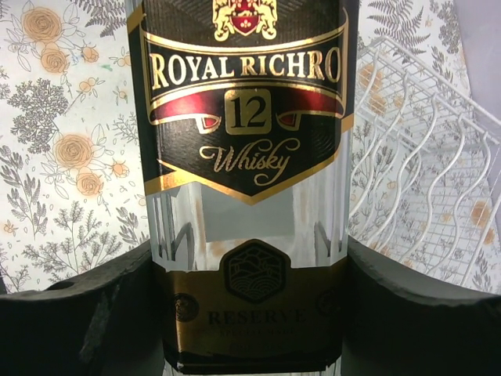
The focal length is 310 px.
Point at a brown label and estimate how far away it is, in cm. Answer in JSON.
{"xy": [258, 309], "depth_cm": 9.1}
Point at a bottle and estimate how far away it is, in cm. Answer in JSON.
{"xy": [244, 82], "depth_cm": 7.9}
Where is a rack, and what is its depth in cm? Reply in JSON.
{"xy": [425, 200], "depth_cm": 47.8}
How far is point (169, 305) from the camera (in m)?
0.09
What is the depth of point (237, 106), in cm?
8.0
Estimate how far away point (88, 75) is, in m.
0.36
